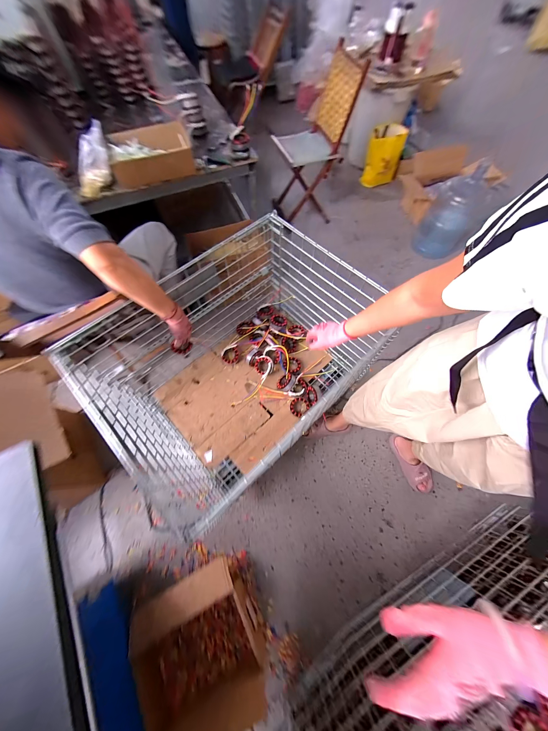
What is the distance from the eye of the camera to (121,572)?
929 millimetres

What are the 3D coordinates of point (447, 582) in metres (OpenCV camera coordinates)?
(0.535, 0.667, 0.717)

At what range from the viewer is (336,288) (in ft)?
2.64

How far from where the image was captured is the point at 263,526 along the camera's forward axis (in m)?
0.97

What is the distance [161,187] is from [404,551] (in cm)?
180.0

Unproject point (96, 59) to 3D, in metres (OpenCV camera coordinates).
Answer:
(-0.851, -1.462, 1.116)

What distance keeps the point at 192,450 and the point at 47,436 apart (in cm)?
46.1

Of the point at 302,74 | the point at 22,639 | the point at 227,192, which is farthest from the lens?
the point at 302,74

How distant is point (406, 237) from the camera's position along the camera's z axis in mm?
1576

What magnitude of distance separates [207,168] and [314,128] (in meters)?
0.80

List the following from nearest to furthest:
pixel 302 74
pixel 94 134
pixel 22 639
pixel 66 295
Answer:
pixel 22 639 → pixel 66 295 → pixel 94 134 → pixel 302 74

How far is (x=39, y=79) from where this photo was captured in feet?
3.32

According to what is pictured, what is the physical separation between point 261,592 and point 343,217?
2100mm

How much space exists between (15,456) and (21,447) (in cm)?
1.3

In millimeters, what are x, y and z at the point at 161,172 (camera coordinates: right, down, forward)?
(-449, -770, 929)

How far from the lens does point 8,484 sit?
1.071 feet

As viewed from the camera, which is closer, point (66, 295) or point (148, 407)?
point (66, 295)

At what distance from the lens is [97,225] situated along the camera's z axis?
1.803 feet

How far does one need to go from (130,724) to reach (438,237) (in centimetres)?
237.7

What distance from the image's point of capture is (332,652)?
0.71m

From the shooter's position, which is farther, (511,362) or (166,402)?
(166,402)

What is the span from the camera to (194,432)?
1.00 meters

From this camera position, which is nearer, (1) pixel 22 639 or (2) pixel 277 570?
(1) pixel 22 639
